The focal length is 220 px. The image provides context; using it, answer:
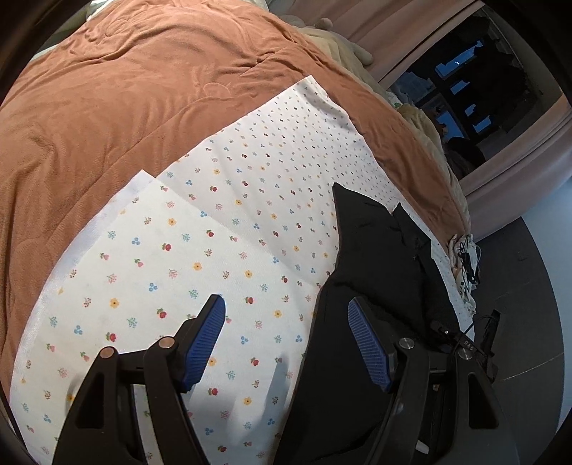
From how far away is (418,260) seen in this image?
18.34 inches

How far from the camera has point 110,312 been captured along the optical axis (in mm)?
115

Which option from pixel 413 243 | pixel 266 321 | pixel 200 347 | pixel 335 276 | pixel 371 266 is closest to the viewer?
pixel 200 347

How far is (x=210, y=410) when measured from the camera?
0.12 meters

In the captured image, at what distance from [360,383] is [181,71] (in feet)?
1.77

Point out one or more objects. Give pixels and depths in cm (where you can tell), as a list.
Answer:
- jacket (375, 258): 32.1 cm
- sheet (179, 250): 17.0 cm
- dark window (483, 82)
- orange-brown quilt (125, 89): 19.7 cm

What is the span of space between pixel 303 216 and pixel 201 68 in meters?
0.34

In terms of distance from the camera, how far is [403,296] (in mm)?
324

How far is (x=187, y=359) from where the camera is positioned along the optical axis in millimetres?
66

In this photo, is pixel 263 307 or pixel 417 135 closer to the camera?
pixel 263 307

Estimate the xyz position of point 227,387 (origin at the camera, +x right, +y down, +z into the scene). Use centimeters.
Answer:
(-4.3, 11.2, 14.2)

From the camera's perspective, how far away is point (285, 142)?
14.01 inches

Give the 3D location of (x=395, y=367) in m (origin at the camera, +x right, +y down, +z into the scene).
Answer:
(0.039, 0.044, 0.061)

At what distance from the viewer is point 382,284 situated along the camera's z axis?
0.30 meters

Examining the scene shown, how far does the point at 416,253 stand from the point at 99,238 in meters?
0.58

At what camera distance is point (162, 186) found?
18.5cm

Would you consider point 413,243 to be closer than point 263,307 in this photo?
No

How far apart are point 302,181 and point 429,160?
611mm
